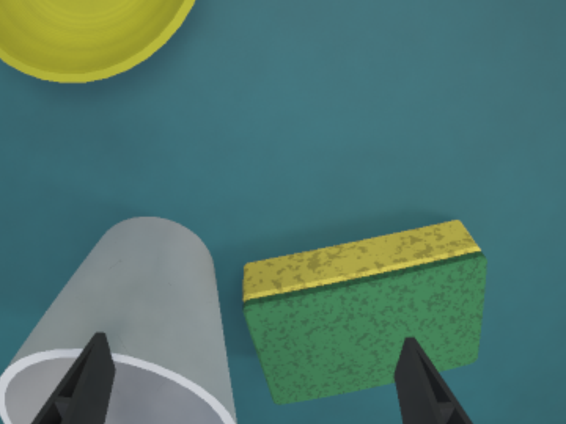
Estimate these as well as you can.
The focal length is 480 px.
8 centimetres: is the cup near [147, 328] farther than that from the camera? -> yep
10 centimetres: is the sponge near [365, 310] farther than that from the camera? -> yep
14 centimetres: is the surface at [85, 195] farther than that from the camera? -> yep
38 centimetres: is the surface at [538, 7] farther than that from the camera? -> nope
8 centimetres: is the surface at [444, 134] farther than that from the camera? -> yep
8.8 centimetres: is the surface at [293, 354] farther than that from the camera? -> yep
